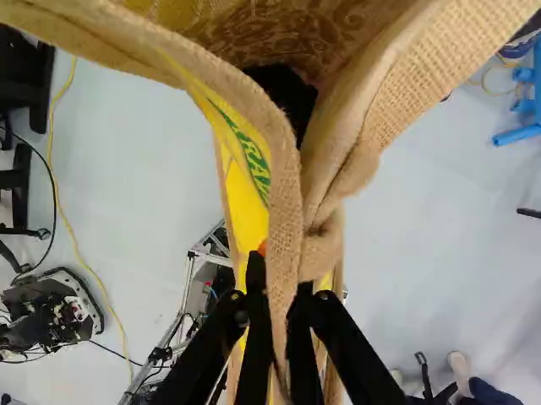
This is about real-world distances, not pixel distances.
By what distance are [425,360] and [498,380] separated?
0.703 metres

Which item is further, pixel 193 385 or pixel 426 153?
pixel 426 153

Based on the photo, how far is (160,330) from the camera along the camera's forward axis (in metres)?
1.455

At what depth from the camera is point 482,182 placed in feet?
3.537

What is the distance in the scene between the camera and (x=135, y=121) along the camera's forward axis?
1.095m

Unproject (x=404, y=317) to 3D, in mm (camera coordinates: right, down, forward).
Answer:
(841, 718, 1334)

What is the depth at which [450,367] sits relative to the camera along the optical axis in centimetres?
142.2

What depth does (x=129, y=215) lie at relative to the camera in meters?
1.238

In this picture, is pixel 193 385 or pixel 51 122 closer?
pixel 193 385

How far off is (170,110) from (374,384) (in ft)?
4.301

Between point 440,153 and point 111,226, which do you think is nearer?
point 440,153

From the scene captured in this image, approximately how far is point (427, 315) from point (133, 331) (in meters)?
2.074

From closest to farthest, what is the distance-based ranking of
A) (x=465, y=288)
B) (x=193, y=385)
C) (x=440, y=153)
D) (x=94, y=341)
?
(x=193, y=385), (x=440, y=153), (x=465, y=288), (x=94, y=341)

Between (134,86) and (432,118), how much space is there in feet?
5.066

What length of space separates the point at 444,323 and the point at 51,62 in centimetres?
282.9

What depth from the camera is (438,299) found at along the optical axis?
128.4 centimetres

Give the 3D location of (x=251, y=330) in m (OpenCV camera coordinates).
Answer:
(-0.014, 0.062, 0.105)

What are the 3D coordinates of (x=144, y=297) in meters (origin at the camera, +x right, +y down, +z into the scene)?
(-0.929, 0.607, 1.392)

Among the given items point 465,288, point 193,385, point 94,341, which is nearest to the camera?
point 193,385

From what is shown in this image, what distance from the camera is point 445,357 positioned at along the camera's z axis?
140.2 cm

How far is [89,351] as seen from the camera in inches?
61.86

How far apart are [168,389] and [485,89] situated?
1536 mm

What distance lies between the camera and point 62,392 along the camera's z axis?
1759mm
